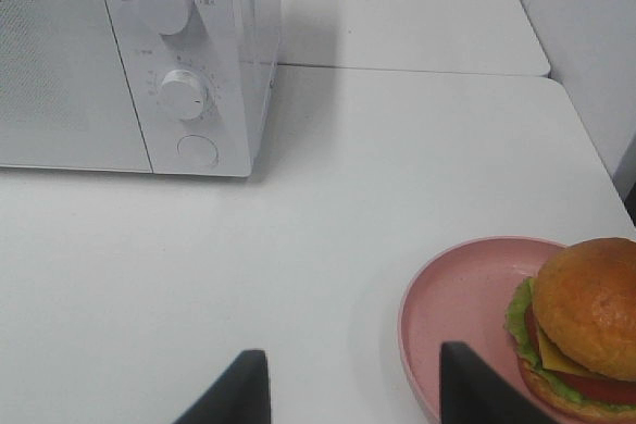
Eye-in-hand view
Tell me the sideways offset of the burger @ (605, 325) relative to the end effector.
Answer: 15.4 cm right
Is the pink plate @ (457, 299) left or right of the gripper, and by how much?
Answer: 9.3 cm right
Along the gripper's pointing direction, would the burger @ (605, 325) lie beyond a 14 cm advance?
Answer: yes
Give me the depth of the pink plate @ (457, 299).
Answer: 43.4 cm
